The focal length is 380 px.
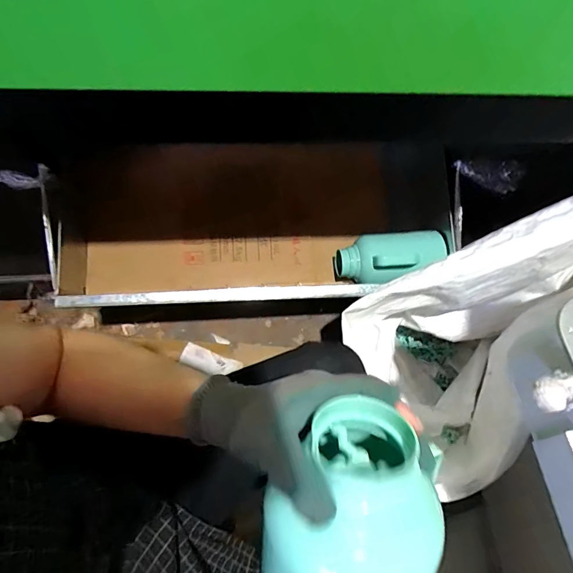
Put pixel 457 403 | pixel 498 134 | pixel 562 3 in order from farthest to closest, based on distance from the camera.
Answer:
1. pixel 457 403
2. pixel 498 134
3. pixel 562 3

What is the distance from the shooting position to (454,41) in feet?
1.444

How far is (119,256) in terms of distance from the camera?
83.3 cm

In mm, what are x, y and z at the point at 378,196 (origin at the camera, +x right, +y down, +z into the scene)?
(225, -219, 929)

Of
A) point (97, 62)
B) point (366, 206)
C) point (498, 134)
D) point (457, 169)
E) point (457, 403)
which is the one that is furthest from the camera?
point (366, 206)

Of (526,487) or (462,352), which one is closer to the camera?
(526,487)

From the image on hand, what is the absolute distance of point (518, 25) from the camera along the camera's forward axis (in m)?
0.438

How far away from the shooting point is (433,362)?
3.387 ft

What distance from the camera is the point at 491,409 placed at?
760mm

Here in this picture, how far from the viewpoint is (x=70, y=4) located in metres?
0.212

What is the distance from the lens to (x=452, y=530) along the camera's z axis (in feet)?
3.002

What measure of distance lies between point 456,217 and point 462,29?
42.2cm

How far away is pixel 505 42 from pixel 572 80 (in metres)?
0.124

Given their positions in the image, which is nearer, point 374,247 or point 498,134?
point 498,134

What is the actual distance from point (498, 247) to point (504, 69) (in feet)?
0.943

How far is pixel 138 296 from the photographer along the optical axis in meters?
0.725

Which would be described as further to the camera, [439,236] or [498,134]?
[439,236]

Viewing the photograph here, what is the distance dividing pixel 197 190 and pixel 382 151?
0.388 metres

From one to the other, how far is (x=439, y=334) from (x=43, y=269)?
3.219 feet

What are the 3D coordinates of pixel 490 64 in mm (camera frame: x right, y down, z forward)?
(256, -280, 480)

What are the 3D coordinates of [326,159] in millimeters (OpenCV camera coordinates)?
(81, -258, 776)

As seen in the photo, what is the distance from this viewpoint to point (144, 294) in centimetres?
72.5

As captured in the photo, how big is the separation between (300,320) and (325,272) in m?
0.156
